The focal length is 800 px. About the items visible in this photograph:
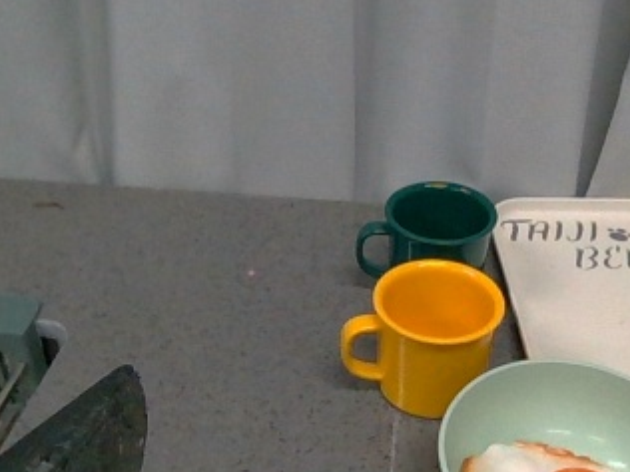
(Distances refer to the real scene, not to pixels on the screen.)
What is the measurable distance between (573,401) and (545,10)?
0.296 m

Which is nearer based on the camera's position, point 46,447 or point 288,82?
point 46,447

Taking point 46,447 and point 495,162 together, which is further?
point 495,162

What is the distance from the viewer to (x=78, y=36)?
66.0cm

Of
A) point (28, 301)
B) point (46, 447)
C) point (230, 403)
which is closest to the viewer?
point (46, 447)

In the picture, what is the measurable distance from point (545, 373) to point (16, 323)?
1.150ft

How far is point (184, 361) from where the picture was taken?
52.2 cm

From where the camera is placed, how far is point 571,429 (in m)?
0.427

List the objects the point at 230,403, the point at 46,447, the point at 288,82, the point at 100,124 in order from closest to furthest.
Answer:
1. the point at 46,447
2. the point at 230,403
3. the point at 288,82
4. the point at 100,124

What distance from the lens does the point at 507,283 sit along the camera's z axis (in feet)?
1.858

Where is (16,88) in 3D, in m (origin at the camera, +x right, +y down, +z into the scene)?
(-0.240, -0.119, 0.674)

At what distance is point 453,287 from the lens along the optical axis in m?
0.485

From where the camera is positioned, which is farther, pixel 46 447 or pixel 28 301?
pixel 28 301

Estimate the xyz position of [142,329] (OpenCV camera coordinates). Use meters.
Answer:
(-0.115, 0.064, 0.552)

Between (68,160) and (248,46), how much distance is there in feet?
0.656

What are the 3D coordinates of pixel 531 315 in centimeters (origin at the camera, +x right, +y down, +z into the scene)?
(15.4, 5.7, 55.3)

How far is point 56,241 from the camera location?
64.5 centimetres

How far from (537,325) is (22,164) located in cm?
45.9

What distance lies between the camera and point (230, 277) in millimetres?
602

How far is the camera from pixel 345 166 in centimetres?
67.3

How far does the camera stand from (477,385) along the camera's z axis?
1.353 ft

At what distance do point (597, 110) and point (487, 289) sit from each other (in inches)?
9.58

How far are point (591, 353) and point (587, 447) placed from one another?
0.368 feet
